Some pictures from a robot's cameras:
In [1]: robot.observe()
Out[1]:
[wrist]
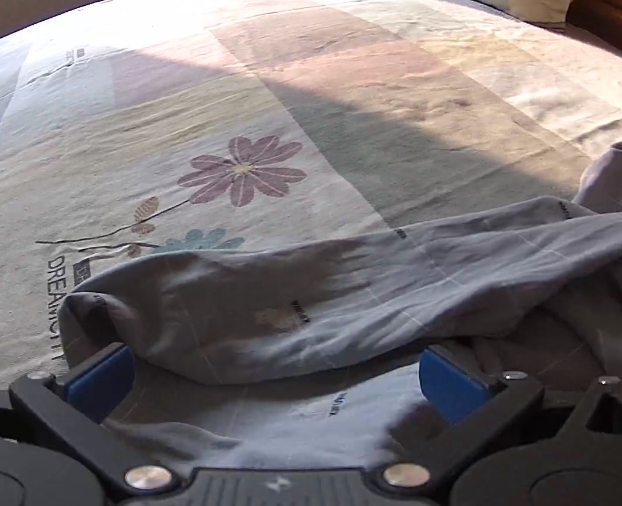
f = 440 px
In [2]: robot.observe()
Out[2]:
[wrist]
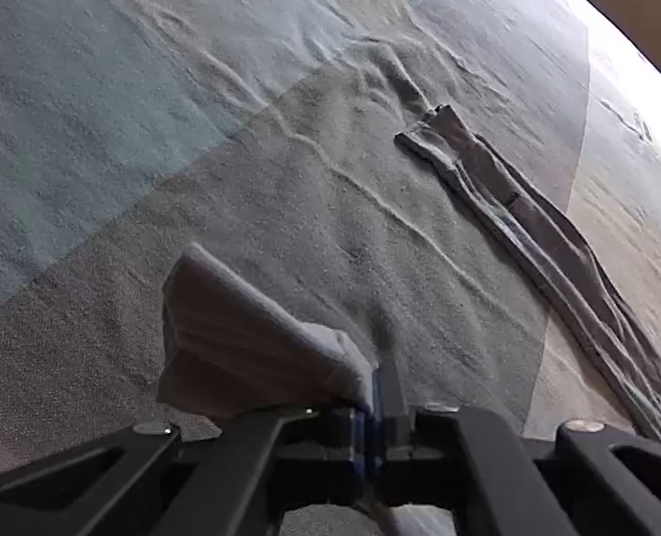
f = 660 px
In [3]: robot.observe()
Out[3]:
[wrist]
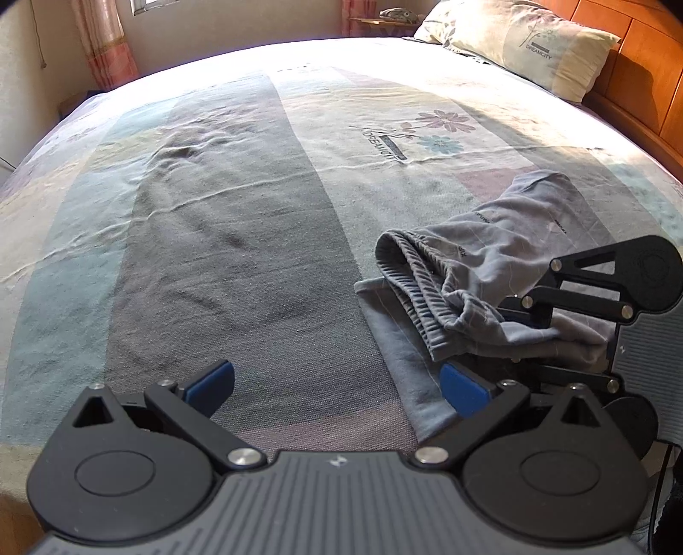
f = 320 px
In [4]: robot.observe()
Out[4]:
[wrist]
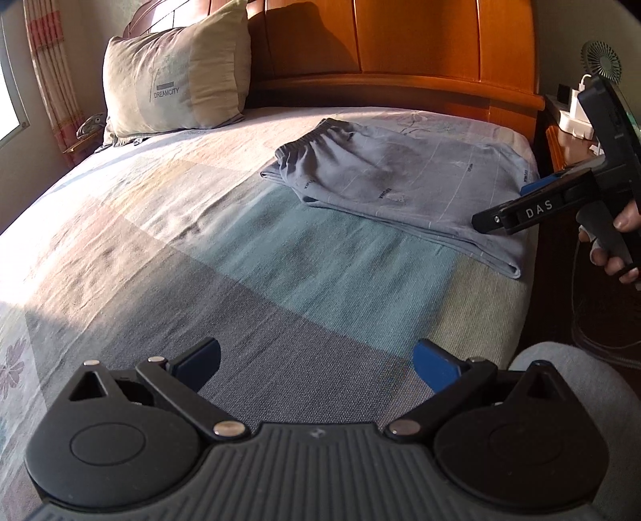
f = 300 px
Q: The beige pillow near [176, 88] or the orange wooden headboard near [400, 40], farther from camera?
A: the beige pillow
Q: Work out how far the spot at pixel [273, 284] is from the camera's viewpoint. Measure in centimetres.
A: 25.7 centimeters
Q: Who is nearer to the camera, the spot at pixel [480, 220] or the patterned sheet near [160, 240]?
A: the spot at pixel [480, 220]
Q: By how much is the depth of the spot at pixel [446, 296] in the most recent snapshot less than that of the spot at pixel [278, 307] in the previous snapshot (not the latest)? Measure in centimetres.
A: 3.8 centimeters
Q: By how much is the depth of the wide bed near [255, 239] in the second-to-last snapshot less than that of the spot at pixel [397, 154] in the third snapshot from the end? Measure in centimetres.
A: 16.5 centimeters
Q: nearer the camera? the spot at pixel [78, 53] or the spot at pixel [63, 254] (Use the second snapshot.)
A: the spot at pixel [63, 254]
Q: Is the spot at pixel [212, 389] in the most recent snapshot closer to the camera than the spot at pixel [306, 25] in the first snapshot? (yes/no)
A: yes
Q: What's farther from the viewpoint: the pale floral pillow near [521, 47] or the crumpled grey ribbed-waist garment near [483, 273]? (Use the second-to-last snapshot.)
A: the pale floral pillow
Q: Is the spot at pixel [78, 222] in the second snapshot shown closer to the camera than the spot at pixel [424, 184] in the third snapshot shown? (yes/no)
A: yes
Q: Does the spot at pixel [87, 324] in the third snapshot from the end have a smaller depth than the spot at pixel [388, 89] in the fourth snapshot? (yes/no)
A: yes
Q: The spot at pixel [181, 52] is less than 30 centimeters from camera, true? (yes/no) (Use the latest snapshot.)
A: no
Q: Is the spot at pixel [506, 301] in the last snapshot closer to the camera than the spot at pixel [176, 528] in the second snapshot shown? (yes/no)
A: no
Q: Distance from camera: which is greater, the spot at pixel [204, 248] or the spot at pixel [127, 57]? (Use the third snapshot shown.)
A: the spot at pixel [127, 57]
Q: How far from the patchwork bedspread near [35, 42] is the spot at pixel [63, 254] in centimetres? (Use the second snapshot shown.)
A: 13.9 centimeters
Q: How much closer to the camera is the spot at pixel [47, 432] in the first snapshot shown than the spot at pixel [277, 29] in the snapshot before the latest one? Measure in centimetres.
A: 169.0 centimeters
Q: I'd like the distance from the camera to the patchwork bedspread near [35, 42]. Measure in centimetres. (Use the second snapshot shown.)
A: 32.5 centimeters
